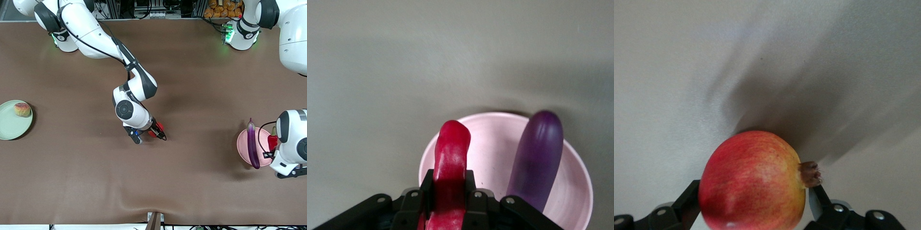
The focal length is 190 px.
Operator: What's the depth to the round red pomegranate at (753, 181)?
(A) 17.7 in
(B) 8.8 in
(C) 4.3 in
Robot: C
